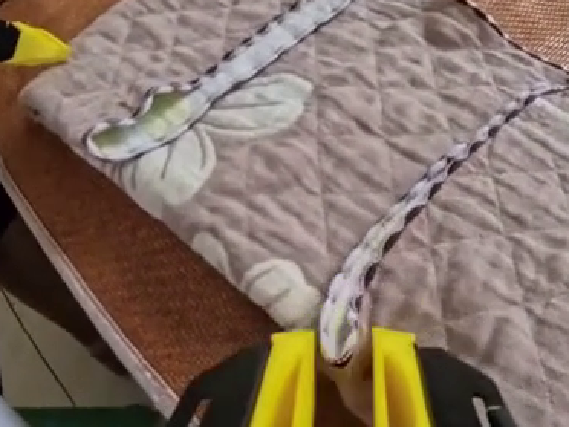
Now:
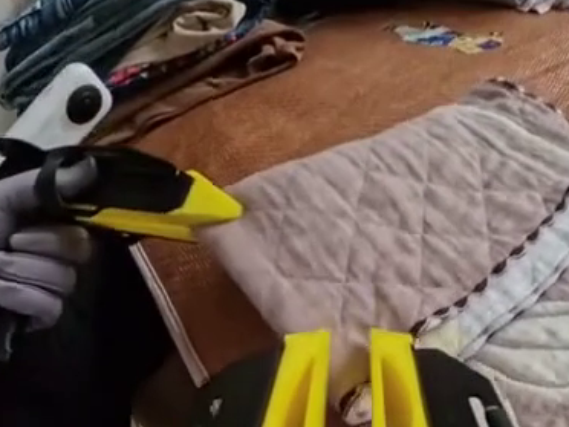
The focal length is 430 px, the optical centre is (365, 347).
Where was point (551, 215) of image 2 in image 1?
[283, 13]
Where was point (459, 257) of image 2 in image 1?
[198, 54]
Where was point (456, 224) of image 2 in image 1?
[201, 33]
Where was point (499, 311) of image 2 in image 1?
[219, 87]
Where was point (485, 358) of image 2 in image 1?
[200, 120]
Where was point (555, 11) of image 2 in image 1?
out of view
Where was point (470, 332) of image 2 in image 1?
[192, 104]
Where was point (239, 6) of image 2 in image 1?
out of view
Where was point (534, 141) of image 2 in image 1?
out of view
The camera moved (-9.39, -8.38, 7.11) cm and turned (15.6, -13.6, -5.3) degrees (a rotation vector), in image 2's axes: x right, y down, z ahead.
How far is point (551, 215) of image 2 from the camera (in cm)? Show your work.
In image 1: (283, 13)
Lens distortion: too large to triangulate
Estimated depth ≈ 26.4 cm
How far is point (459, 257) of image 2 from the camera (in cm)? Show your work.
In image 1: (198, 54)
Lens distortion: too large to triangulate
Estimated depth ≈ 25.7 cm
